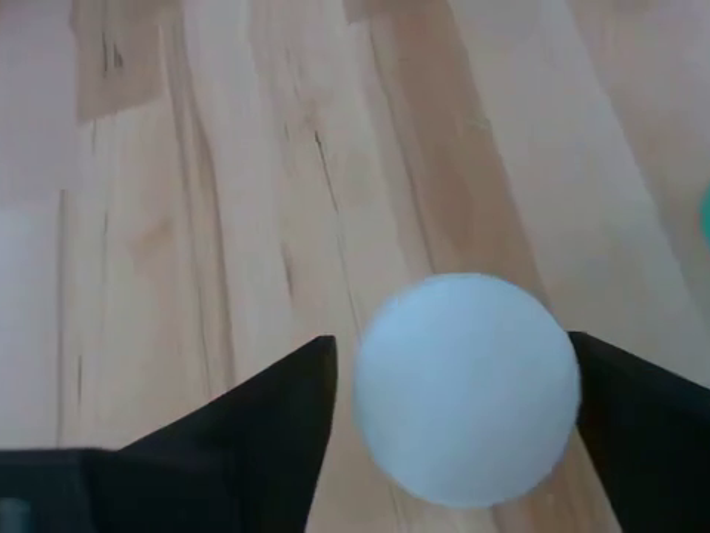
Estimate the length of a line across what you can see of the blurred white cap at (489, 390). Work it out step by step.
True span ≈ 4.2 cm
Edges: (354, 390), (580, 390)
Apparent span = 580 - 354 = 226 px
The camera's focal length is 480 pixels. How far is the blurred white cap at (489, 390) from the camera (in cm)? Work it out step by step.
Distance from the camera = focal length × true span / apparent span = 480 × 4.2 / 226 = 8.9 cm
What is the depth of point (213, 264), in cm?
18.4
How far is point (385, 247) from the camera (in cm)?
17.3
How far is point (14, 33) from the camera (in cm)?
24.4
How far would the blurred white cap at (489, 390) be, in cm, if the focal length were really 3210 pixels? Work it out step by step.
Distance from the camera = focal length × true span / apparent span = 3210 × 4.2 / 226 = 59.7 cm
